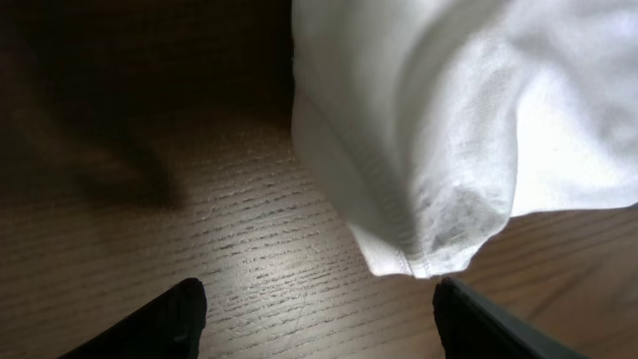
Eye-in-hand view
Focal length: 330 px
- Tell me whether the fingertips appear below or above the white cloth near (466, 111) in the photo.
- below
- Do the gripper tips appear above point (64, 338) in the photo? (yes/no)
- yes
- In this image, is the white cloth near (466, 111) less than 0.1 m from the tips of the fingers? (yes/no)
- yes
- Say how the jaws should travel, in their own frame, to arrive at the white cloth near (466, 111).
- 0.048 m right, 0.046 m up, 0.034 m forward
